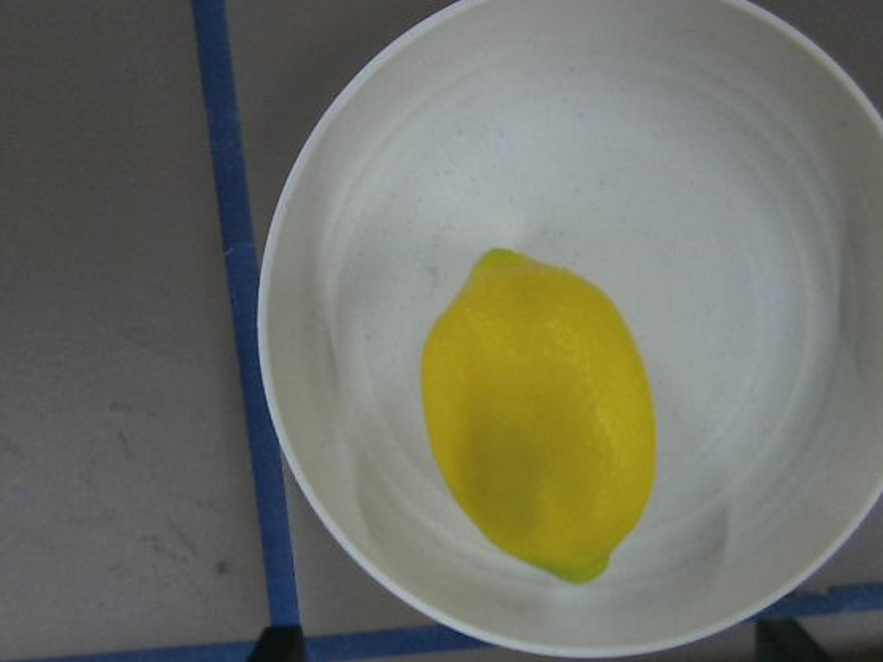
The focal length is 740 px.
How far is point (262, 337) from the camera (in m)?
0.209
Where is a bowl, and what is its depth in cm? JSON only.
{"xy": [660, 141], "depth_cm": 23.1}
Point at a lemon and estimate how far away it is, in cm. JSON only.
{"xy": [536, 391], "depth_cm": 18.3}
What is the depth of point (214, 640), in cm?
25.1
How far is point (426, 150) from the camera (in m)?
0.227
